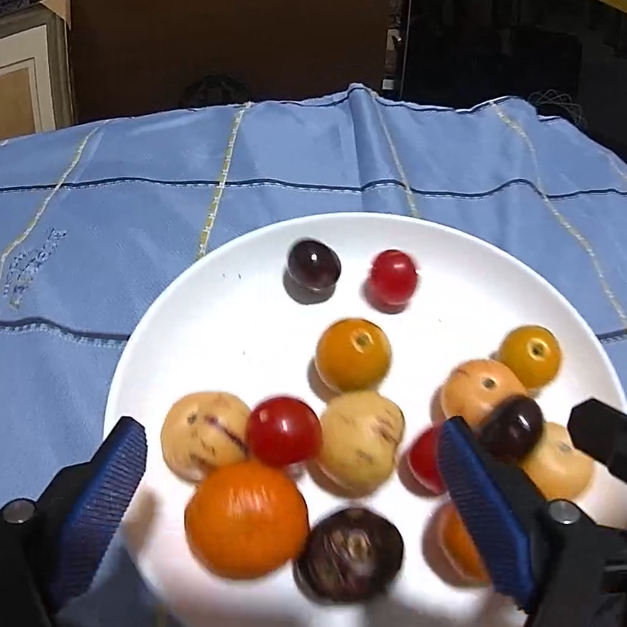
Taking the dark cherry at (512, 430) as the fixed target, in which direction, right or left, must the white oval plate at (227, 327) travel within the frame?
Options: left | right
right
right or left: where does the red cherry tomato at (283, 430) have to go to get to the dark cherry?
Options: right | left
right
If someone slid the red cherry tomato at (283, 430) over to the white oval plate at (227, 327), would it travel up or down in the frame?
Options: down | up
up
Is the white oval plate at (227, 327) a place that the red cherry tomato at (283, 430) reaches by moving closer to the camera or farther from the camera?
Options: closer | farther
farther
